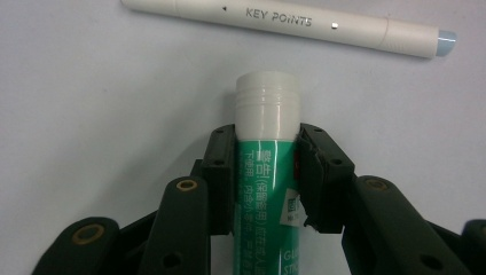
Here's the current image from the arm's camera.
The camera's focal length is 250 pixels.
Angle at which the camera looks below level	83 deg
